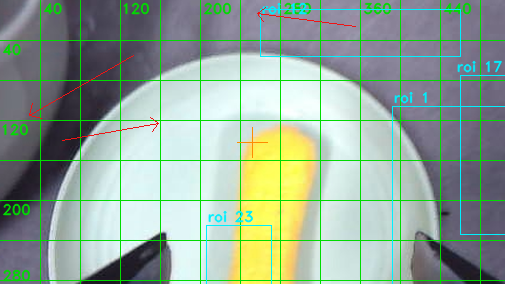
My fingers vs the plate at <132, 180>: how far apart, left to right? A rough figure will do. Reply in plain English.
To line the gripper up with the plate at <132, 180>, it needs to move 4 in left.

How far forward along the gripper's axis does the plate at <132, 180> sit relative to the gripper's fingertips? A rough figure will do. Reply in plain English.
Counting only the direction the gripper points, the plate at <132, 180> is ahead of the jaw tips by 6 in.

